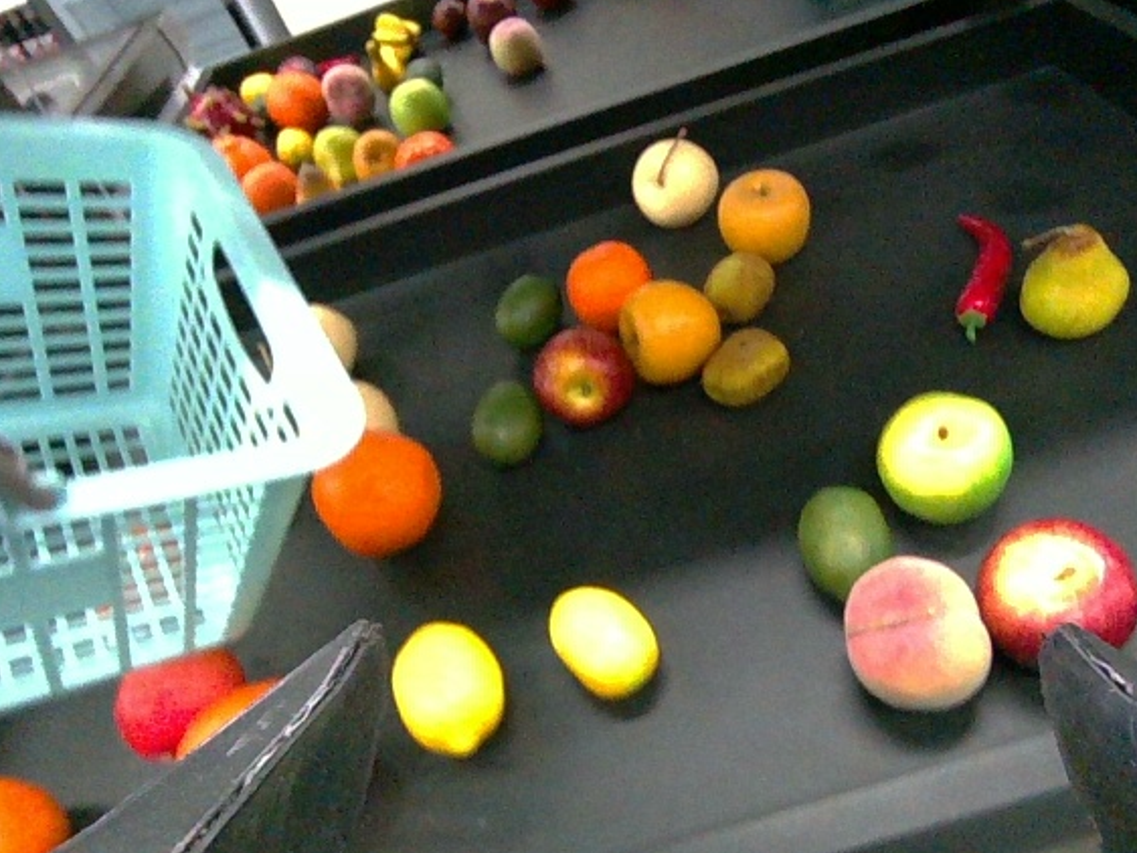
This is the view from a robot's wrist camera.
Q1. If a portrait-mode effect kept the foreground crisp and blurred the background, which of the red apple at pixel (1059, 585) or the red chili at pixel (980, 271) would end up blurrier?
A1. The red chili.

Q2. Which direction, right or left, would a camera pan that heads toward the red apple at pixel (1059, 585)?
A2. Right.

Q3. Using a depth slice that isolates whichever of the red apple at pixel (1059, 585) and the red chili at pixel (980, 271) is nearer, would the slice contain the red chili at pixel (980, 271)?
A3. No.

Q4. Which vertical edge of the frame is the closest one to the pear, left or right?
A4. Right.

